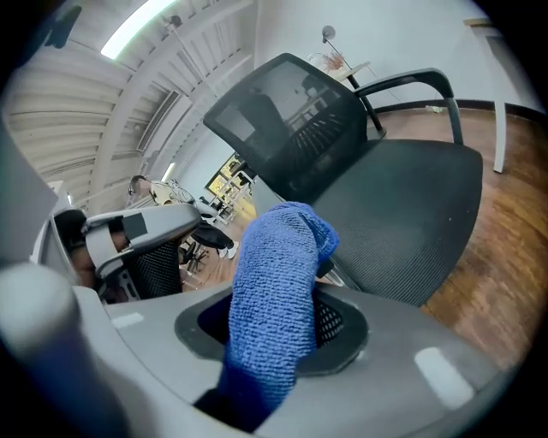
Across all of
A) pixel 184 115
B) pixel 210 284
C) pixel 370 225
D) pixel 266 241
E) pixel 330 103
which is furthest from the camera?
pixel 184 115

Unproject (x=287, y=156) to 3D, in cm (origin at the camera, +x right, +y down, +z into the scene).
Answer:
(5.5, -19.7, 40.1)

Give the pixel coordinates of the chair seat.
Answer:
[402, 213]

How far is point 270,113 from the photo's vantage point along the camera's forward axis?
379 millimetres

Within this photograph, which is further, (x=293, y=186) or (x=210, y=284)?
(x=210, y=284)

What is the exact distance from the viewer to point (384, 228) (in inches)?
8.83

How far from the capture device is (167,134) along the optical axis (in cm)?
229.2

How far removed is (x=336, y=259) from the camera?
0.874ft

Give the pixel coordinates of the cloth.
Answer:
[275,291]

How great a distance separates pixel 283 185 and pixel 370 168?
29.1cm

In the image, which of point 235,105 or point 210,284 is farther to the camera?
point 210,284

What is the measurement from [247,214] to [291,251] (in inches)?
108.37

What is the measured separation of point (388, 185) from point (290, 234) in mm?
367

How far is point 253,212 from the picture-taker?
2.53 metres

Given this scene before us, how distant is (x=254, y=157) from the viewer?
39.5cm

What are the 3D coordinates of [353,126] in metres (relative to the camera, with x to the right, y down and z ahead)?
(0.309, -0.336, 0.376)

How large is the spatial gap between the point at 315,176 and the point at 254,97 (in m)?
0.37

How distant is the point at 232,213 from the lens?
13.056 feet

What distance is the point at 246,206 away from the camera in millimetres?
3259
